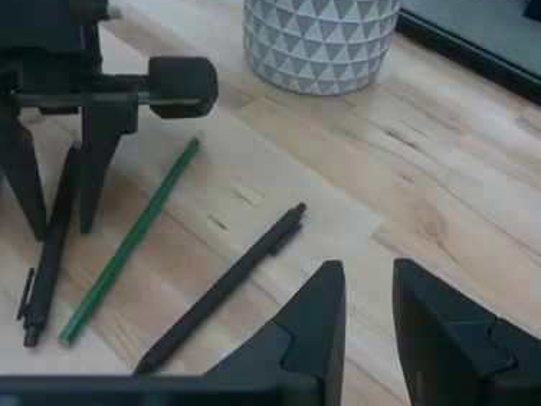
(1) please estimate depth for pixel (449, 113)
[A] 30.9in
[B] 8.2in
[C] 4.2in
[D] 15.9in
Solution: D
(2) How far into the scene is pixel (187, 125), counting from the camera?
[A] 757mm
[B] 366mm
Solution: B
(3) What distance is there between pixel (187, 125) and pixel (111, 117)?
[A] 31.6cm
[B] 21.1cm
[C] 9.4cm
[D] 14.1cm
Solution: C
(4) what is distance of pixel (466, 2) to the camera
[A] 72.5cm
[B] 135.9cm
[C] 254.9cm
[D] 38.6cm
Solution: C
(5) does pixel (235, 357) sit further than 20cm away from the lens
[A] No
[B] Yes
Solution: A
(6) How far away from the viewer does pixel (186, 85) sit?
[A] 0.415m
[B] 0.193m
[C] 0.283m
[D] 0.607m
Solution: C
